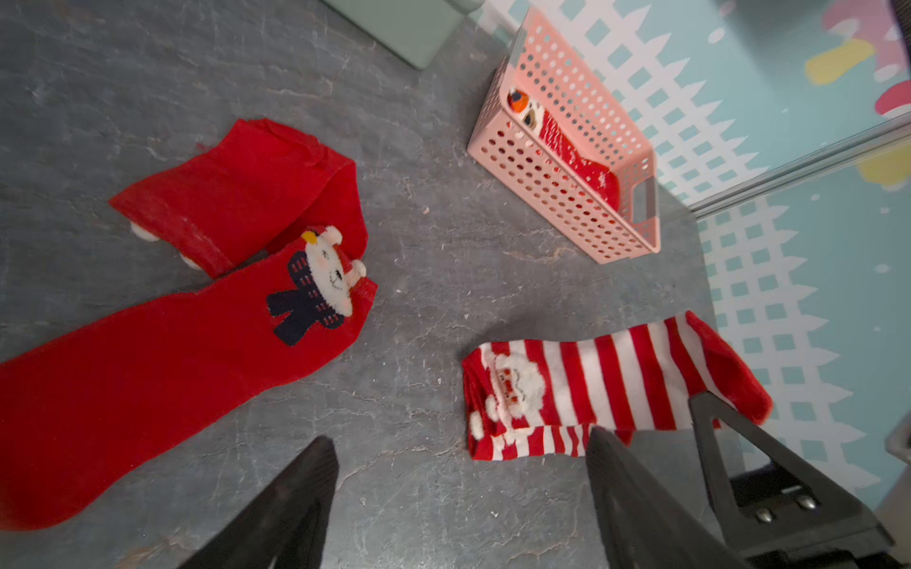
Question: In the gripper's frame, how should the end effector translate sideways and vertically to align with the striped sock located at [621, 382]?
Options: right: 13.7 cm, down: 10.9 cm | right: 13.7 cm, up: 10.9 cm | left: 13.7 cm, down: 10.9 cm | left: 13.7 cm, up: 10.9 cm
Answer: right: 13.7 cm, down: 10.9 cm

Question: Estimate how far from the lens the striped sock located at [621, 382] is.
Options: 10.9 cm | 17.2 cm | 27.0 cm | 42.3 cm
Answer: 27.0 cm

